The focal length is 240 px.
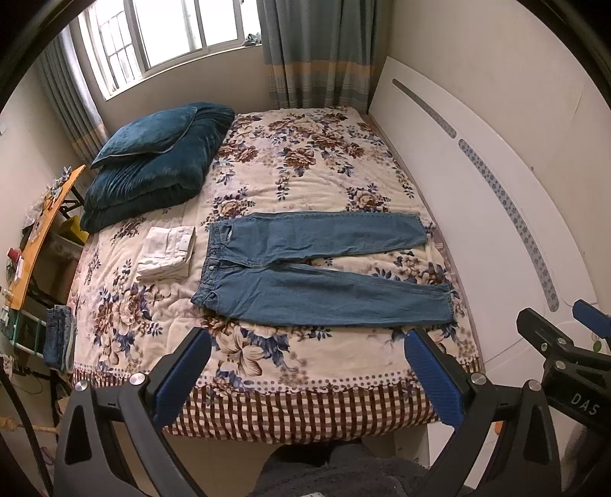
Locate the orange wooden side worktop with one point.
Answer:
[41, 229]

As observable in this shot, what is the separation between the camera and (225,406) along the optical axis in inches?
20.68

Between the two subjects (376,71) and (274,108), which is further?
(274,108)

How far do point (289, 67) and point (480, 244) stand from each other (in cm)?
149.3

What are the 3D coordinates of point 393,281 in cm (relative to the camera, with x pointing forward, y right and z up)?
(72.7, 28.6, -7.7)

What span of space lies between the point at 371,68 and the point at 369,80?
96mm

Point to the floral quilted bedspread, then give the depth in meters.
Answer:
[305,161], 1.027 meters

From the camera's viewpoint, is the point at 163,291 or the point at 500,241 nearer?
the point at 500,241

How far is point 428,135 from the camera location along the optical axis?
858 mm

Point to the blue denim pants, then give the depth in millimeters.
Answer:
(316, 272), 743 millimeters

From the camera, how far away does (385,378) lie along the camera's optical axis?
0.58 m

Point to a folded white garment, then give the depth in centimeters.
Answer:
[167,252], 74.6 centimeters

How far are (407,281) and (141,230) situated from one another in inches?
44.12

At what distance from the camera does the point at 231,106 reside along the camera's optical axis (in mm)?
1435

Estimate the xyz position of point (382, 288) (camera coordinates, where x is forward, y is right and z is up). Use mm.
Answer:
(713, 243, -95)

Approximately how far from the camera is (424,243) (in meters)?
0.80

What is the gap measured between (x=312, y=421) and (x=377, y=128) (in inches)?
60.35

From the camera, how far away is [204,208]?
0.91 meters

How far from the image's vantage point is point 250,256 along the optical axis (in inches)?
30.99

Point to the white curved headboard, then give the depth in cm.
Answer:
[477, 199], 64.7 cm

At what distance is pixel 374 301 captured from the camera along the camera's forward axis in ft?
2.29

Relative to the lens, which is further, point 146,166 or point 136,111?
point 136,111
